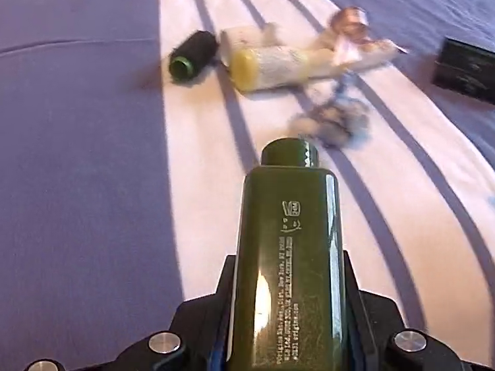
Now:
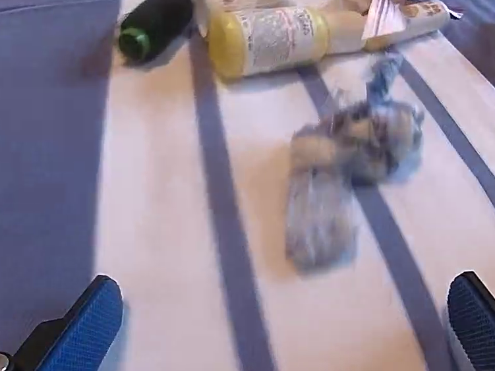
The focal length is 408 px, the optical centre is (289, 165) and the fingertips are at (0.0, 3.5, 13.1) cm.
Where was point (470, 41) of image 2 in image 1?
[412, 67]
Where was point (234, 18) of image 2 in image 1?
[251, 53]
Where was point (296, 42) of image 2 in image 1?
[290, 69]
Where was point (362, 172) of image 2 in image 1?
[331, 140]
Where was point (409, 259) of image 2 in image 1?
[370, 198]
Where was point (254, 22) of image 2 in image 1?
[263, 55]
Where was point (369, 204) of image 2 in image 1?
[338, 160]
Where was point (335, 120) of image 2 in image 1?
[314, 110]
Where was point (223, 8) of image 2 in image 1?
[242, 46]
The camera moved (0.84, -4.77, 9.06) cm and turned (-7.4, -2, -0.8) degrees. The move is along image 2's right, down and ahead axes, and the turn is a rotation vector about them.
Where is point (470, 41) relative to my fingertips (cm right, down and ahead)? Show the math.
Match in image 1: (412, 67)
Lens distortion: too large to triangulate
Estimated depth: about 23.4 cm
Right of the camera: about 11.6 cm
Down from the camera: about -8.0 cm
Offset = (right, down, depth) - fingertips = (11.6, -8.0, 23.4) - (0.0, 3.5, 13.1) = (11.6, -11.5, 10.3) cm
Between the fingers? no
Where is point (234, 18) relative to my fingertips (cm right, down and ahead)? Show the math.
Match in image 1: (251, 53)
Lens distortion: small
With the camera's turn undone = (251, 53) rotated by (7.4, 2, 0.8) degrees = (266, -6)
Shift in x = 266 - 234 = 32 px
Pixels from centre = 266 - 289 = -23 px
Depth = (focal length * move right - pixels from centre * move ahead) / shift = (408 * 0.84 - (-23) * 9.06) / 32 = (342.72 - (-208.38)) / 32 = 551.1 / 32 = 17.2 cm
Right of the camera: about -2.4 cm
Down from the camera: about -6.5 cm
Offset = (right, down, depth) - fingertips = (-2.4, -6.5, 17.2) - (0.0, 3.5, 13.1) = (-2.4, -10.0, 4.1) cm
Between the fingers? no
